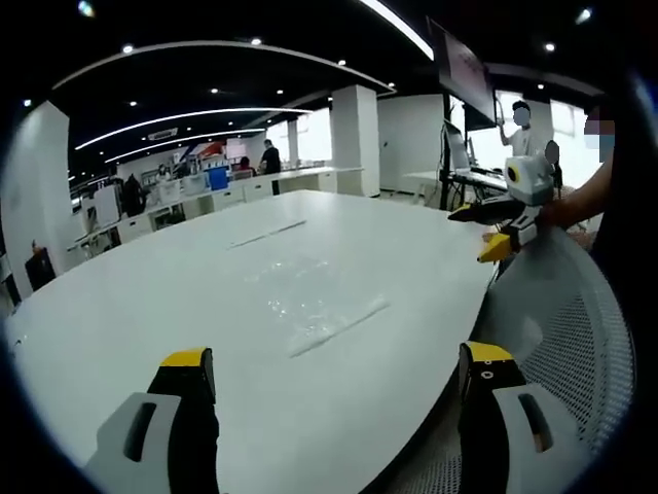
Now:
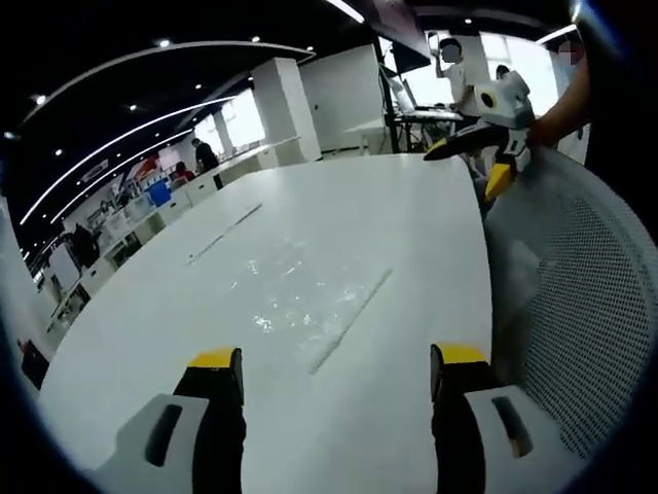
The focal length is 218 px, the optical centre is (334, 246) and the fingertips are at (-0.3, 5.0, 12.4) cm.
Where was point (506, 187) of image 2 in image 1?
[506, 256]
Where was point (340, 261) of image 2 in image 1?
[352, 286]
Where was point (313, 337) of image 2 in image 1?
[302, 334]
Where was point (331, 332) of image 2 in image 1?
[317, 334]
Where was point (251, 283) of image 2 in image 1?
[270, 282]
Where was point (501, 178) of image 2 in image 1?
[496, 246]
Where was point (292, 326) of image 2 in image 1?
[289, 322]
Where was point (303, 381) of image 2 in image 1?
[282, 364]
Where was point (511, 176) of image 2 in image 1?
[512, 247]
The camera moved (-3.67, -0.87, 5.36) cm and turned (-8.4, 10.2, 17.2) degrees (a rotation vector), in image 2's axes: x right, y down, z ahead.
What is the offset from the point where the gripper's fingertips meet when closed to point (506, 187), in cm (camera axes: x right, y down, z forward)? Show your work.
In image 1: (506, 256)
Lens distortion: too large to triangulate
Depth ~ 18.2 cm
Right of the camera ~ 19.4 cm
Down from the camera ~ -6.6 cm
From the fingertips = (right, down, depth) - fingertips = (19.4, -6.6, 18.2) - (-0.3, 5.0, 12.4) = (19.7, -11.6, 5.8) cm
Between the fingers? no
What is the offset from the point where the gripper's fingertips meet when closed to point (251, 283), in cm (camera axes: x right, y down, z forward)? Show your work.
In image 1: (270, 282)
Lens distortion: too large to triangulate
Depth ~ 32.9 cm
Right of the camera ~ -13.3 cm
Down from the camera ~ 5.9 cm
From the fingertips = (right, down, depth) - fingertips = (-13.3, 5.9, 32.9) - (-0.3, 5.0, 12.4) = (-13.0, 0.9, 20.5) cm
Between the fingers? no
